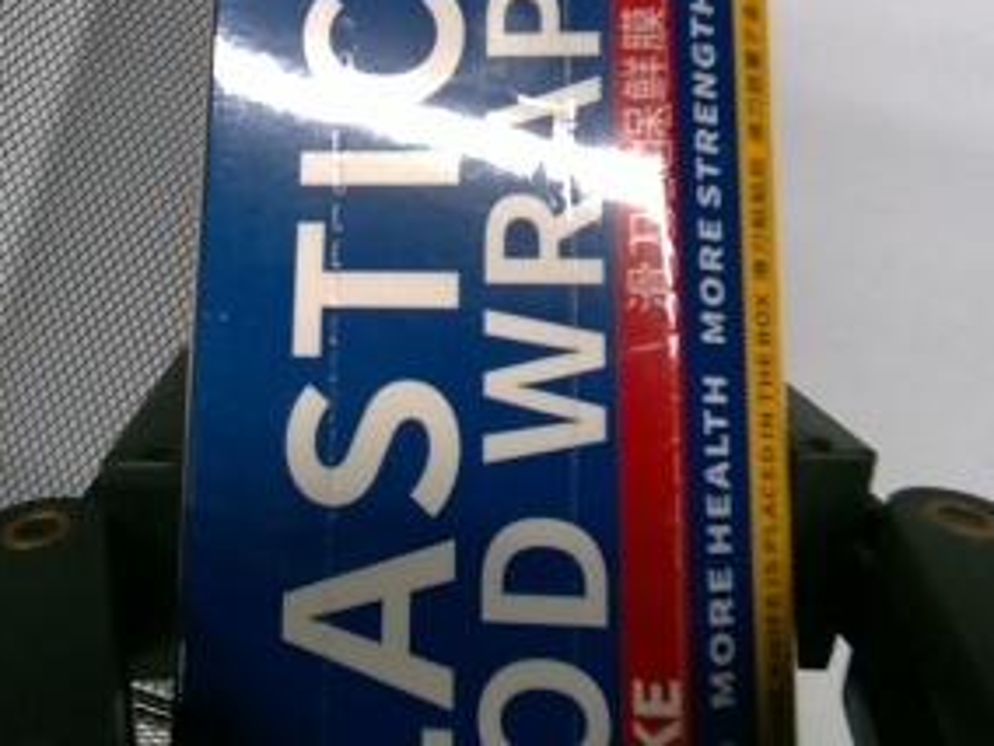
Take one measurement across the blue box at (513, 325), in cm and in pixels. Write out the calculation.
True span ≈ 5.1 cm
Edge pixels: (197, 325), (775, 325)
Apparent span = 775 − 197 = 578 px
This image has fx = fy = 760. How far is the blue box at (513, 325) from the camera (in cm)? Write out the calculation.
Depth = focal length × true span / apparent span = 760 × 5.1 / 578 = 6.7 cm
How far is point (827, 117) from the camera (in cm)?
22.1
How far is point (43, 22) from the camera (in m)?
0.250
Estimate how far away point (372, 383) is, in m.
0.068
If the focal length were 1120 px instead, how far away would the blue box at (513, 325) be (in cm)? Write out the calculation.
Depth = focal length × true span / apparent span = 1120 × 5.1 / 578 = 9.9 cm
